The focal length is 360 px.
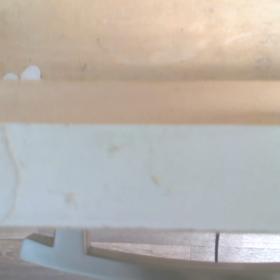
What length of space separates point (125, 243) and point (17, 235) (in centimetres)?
27.0

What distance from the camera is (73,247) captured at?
0.395ft

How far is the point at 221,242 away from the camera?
2.906ft

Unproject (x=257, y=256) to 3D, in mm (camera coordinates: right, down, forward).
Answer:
(281, 279, 884)

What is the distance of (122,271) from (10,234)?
0.851 m

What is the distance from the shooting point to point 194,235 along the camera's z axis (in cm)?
88.6

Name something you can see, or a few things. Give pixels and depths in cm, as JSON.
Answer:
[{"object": "handle", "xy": [110, 266], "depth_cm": 12.1}]

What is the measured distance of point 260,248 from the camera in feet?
2.904

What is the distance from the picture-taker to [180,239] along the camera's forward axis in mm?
886

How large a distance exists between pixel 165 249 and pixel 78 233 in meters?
0.803

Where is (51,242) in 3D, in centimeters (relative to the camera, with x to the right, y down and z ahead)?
(-3.1, 3.6, 12.5)

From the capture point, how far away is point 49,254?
12.0 cm

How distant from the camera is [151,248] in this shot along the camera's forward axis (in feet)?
2.900

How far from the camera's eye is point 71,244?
12.1 cm
